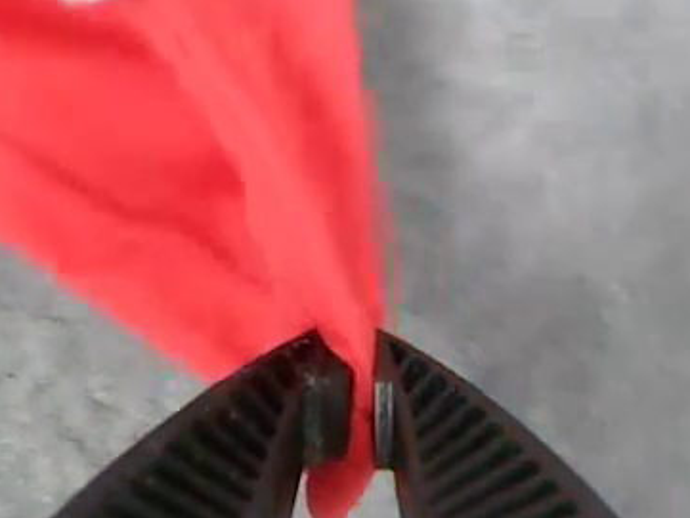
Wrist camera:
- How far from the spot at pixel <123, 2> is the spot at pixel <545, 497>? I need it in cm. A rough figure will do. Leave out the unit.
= 12
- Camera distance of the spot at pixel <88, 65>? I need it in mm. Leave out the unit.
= 166
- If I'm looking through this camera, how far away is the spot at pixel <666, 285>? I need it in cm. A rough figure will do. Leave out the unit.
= 22
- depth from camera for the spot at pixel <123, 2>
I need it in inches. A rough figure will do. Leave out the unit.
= 6
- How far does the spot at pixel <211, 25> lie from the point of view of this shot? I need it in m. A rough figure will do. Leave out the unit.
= 0.16
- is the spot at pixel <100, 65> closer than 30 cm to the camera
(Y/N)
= Y
